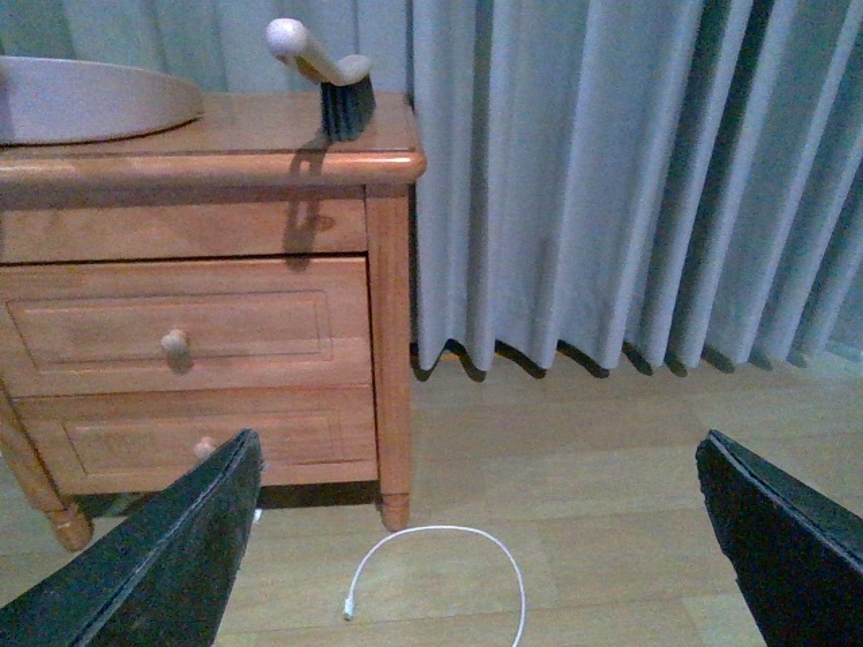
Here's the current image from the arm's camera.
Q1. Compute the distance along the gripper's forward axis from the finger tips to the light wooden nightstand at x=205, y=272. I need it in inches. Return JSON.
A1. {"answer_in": 14.5}

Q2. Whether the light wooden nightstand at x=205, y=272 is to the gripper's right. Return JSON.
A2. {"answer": false}

